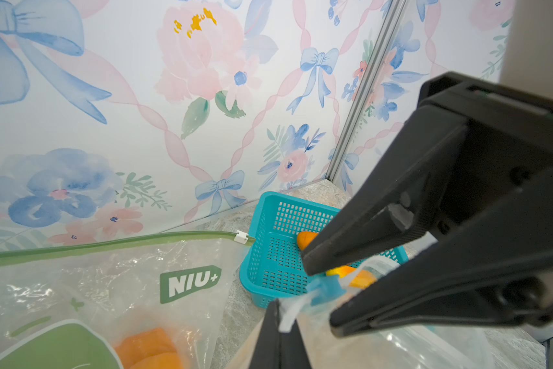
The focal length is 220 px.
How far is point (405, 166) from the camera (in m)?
0.083
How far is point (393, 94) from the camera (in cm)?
70.1
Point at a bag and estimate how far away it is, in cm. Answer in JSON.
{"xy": [39, 301], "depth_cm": 15.9}
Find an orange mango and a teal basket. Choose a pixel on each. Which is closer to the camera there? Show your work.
Orange mango: pixel (165, 363), depth ≈ 21.6 cm
Teal basket: pixel (273, 276), depth ≈ 49.4 cm
Depths: 21.6 < 49.4
Closer to the camera: orange mango
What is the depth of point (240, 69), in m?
0.458
